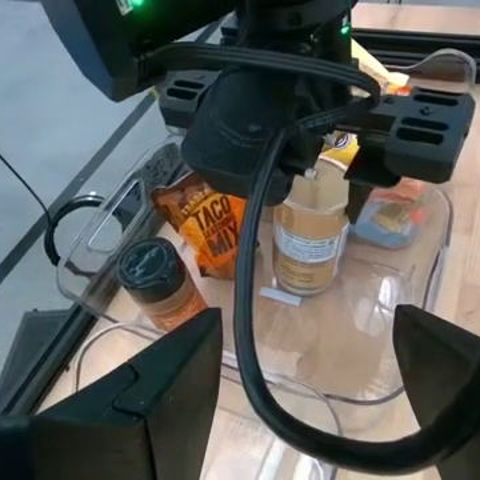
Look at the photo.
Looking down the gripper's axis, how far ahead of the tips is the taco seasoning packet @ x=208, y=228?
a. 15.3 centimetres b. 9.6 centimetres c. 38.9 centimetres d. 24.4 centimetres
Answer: d
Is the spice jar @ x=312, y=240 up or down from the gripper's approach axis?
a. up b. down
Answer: b
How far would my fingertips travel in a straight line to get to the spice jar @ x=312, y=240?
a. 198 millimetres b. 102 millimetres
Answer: a
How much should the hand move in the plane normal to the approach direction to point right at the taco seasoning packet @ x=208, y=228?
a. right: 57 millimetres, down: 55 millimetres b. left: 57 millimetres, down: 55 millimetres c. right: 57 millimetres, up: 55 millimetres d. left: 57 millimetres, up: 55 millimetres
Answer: b
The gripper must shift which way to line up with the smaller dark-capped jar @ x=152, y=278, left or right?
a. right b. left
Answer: b
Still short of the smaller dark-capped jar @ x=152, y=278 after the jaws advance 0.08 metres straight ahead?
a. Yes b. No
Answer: a
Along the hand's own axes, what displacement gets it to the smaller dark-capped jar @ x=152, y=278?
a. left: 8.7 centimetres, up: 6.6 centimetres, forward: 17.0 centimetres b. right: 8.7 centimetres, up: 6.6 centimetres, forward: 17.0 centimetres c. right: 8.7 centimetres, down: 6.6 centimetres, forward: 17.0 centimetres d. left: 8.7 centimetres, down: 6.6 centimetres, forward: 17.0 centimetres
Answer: d
